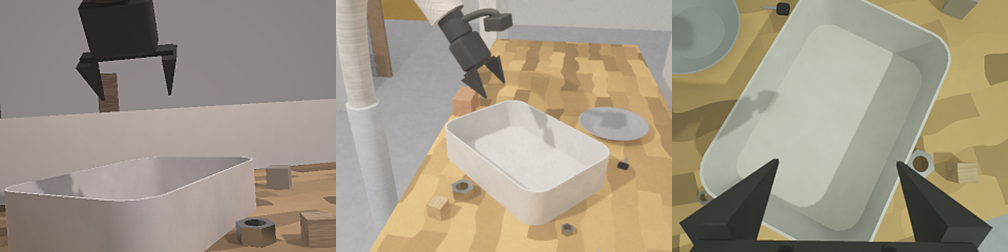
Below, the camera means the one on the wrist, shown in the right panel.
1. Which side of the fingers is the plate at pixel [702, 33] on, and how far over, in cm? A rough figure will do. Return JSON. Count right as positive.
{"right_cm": -23}
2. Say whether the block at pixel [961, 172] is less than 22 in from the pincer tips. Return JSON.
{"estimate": true}
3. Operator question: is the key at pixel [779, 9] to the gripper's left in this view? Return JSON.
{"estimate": true}
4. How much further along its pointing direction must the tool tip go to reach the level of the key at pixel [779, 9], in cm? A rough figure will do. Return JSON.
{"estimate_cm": 29}
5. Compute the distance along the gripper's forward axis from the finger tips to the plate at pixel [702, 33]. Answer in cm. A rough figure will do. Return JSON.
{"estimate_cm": 25}
